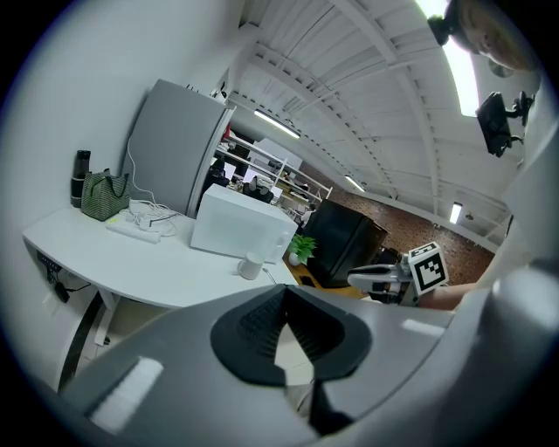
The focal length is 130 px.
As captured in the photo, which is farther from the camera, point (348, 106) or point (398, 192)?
point (398, 192)

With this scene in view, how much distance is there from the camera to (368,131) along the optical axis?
194.3cm

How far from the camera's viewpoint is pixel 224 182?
206.0 cm

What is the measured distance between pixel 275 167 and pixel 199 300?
4.020m

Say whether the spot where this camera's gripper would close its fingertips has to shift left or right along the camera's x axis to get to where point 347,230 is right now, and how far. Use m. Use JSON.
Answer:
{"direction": "right", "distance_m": 0.364}

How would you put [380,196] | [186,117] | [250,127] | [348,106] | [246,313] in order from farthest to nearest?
[380,196] → [250,127] → [348,106] → [186,117] → [246,313]

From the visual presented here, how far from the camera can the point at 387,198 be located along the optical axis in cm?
398.8

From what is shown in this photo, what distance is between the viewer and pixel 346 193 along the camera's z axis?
5353 millimetres

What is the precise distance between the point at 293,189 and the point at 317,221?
10.362 ft

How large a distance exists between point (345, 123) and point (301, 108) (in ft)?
2.978

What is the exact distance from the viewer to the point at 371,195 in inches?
178.13

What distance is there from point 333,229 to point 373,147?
283.7 cm

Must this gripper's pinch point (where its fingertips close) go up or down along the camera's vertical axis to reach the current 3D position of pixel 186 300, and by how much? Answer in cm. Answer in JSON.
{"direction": "down", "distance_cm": 17.2}

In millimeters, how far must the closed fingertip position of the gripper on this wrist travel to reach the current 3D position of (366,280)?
204

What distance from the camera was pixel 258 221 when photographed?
0.566 m

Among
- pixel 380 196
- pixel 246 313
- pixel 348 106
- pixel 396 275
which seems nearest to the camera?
pixel 246 313

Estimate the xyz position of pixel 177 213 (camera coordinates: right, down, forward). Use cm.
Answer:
(-61.2, -4.8, 66.8)

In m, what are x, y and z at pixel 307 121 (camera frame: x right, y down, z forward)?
(0.647, -2.391, 2.685)

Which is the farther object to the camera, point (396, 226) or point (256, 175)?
point (396, 226)

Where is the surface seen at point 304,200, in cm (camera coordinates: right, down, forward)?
(72.2, -64.9, 397.2)

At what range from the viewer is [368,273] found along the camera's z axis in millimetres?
264

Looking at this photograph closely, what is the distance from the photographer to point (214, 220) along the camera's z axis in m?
0.495

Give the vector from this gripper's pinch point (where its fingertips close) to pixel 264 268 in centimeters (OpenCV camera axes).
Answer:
(-9.0, 17.9, 51.7)

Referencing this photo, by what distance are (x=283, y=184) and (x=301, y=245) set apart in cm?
306.0

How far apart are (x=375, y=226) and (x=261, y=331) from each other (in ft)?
2.711

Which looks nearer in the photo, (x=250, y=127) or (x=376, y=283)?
(x=376, y=283)

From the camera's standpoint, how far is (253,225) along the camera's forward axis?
22.32 inches
